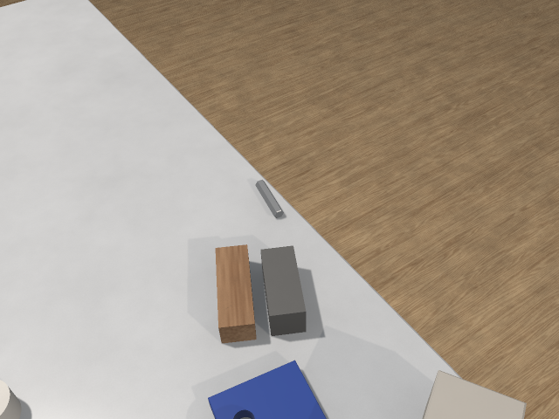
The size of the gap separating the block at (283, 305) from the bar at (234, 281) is 1 centimetre.
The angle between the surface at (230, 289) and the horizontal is 0°.
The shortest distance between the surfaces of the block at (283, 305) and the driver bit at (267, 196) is 5 centimetres.
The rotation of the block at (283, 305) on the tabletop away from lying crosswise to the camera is 83°.
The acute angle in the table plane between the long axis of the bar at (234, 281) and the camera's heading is 5°.
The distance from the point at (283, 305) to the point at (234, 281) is 4 centimetres.
